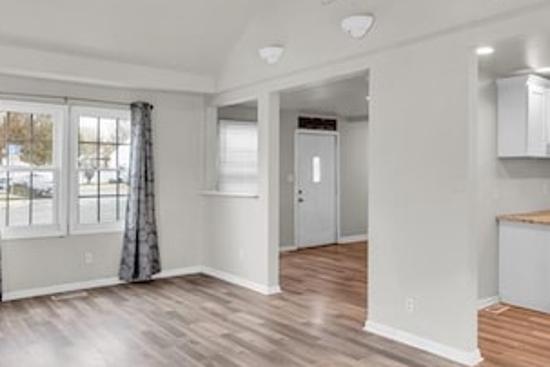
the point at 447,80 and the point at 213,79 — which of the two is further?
the point at 213,79

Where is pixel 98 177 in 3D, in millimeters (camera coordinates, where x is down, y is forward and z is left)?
(-98, 6106, 1993)

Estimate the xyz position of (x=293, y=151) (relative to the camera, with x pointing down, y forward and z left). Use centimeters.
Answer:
(-55, 847, -33)

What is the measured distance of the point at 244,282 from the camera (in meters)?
5.91

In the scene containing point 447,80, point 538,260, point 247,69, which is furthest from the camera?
point 247,69

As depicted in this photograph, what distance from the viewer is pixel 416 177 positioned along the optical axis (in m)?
3.76

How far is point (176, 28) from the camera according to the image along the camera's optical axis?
538 centimetres

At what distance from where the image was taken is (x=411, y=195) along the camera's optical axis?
3.82 m

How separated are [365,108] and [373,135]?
4138mm

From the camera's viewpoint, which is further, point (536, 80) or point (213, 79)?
point (213, 79)

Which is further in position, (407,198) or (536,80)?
(536,80)

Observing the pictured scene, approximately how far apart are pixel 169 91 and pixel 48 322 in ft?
9.41

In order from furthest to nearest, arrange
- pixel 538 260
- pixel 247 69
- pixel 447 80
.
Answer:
1. pixel 247 69
2. pixel 538 260
3. pixel 447 80

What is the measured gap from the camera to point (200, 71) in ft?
20.4

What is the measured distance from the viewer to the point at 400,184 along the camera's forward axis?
3.90 m

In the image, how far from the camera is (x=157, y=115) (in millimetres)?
6344

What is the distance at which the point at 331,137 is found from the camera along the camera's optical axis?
902cm

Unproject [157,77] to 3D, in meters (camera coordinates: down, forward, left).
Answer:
(-1.24, 5.96, 1.33)

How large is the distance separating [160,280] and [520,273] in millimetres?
3974

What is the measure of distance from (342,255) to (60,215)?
13.3 ft

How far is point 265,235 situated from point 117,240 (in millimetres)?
1864

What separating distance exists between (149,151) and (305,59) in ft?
7.86

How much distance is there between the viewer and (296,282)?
612 centimetres
